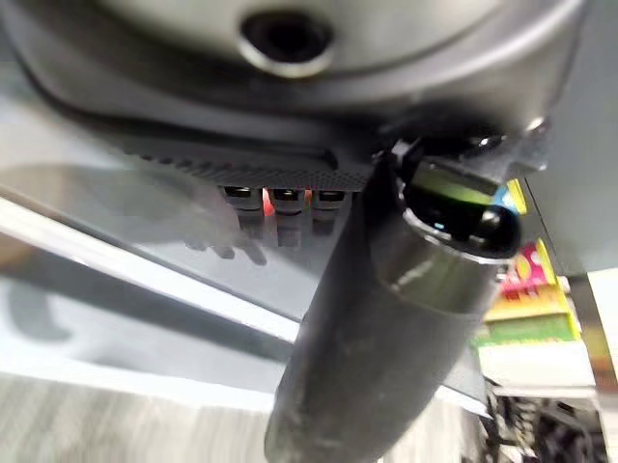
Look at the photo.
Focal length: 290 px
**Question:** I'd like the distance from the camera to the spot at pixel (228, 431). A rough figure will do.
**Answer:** 69 centimeters

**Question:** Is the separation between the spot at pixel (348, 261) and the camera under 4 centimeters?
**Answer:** no

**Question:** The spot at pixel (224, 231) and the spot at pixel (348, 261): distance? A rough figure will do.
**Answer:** 21 centimeters

